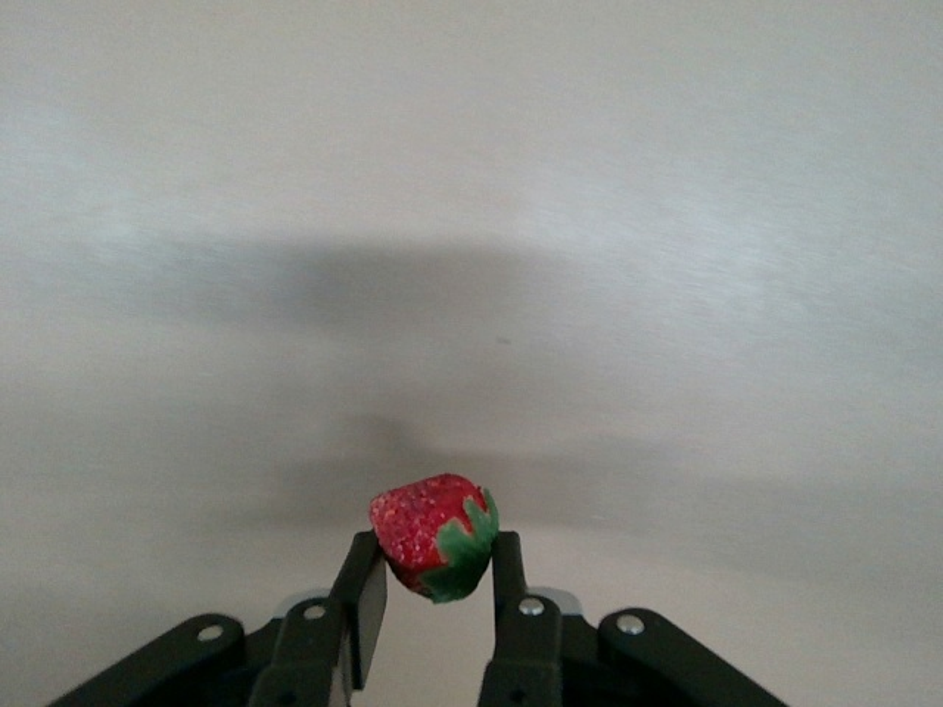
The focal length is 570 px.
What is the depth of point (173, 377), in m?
0.238
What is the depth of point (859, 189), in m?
0.201
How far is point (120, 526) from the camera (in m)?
0.252
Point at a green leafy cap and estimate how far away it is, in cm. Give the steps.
Position in the image: (466, 560)
Edges: (435, 603), (490, 493)
Span in pixels = sqrt((490 - 435)^2 + (603 - 493)^2) = 123 px
True span ≈ 3.1 cm
Depth = focal length * true span / span in pixels = 570 * 3.1 / 123 = 14.4 cm
